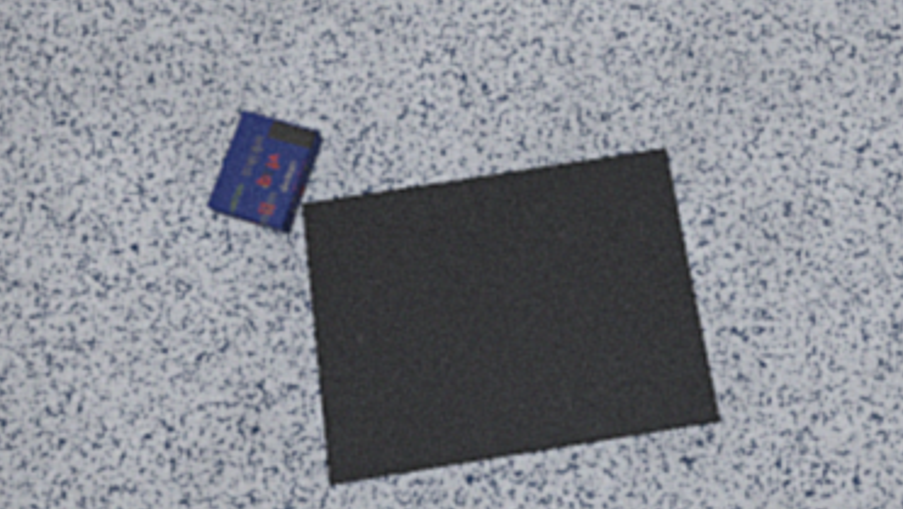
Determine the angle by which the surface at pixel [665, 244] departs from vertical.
approx. 90°
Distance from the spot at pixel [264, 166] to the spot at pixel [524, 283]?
approx. 148 mm
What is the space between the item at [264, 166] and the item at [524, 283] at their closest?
approx. 7 mm
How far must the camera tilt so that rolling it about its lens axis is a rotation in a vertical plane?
approx. 78°
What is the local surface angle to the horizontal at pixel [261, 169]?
approx. 0°
